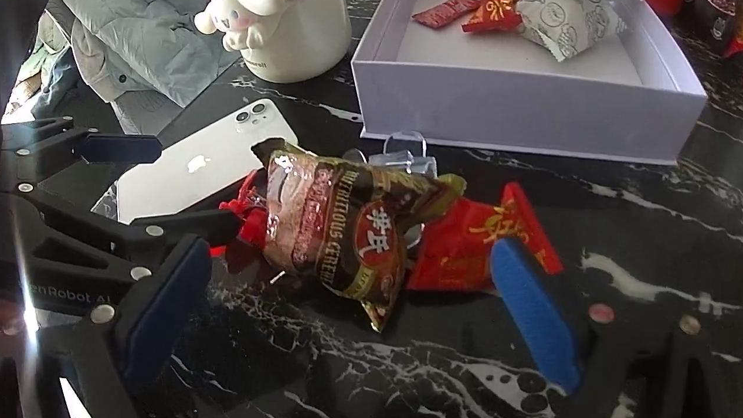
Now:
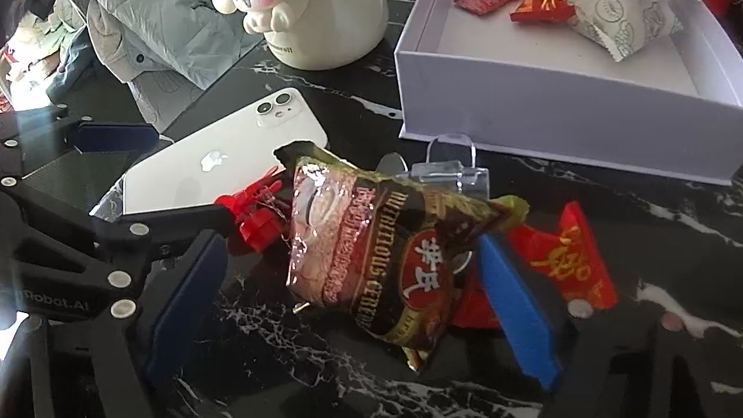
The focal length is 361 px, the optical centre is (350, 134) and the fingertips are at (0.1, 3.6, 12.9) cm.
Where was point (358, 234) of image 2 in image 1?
[319, 206]
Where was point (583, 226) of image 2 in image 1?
[521, 201]
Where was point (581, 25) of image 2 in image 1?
[528, 31]
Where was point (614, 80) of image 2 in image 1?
[554, 75]
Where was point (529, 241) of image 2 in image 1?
[467, 212]
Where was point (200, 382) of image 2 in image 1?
[191, 357]
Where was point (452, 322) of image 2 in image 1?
[407, 286]
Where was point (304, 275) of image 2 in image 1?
[277, 242]
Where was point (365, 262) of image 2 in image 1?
[325, 228]
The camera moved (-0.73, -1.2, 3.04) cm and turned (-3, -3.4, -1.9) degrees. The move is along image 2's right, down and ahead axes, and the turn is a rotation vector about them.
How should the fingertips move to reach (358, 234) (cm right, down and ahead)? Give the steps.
Same point in image 1: (319, 206)
Lens distortion: small
With the camera's turn undone = (319, 206) rotated by (3, 3.4, 1.9) degrees = (339, 186)
Disparity in y = 186 − 234 = -48 px
Pixels from centre = 186 − 134 = 52 px
Depth = (focal length × move down − pixels from centre × move ahead) / disparity = (361 × (-1.2) − 52 × 3.04) / (-48) = (-433.2 − 158.08) / (-48) = -591.28 / (-48) = 12.3 cm
Right of the camera = (x − centre x) × depth / focal length = (358 − 350) × 12.3 / 361 = 0.3 cm
Down from the camera = (y − centre y) × depth / focal length = (234 − 134) × 12.3 / 361 = 3.4 cm
From the fingertips = (right, down, depth) − fingertips = (0.3, 3.4, 12.3) − (0.1, 3.6, 12.9) = (0.2, -0.2, -0.6) cm
Between the fingers? yes
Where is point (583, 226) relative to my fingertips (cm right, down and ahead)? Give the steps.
Same point in image 1: (521, 201)
Lens distortion: too large to triangulate
Depth ≈ 12.9 cm
Right of the camera ≈ 10.1 cm
Down from the camera ≈ 4.0 cm
From the fingertips = (right, down, depth) − fingertips = (10.1, 4.0, 12.9) − (0.1, 3.6, 12.9) = (10.0, 0.4, 0.0) cm
Between the fingers? no
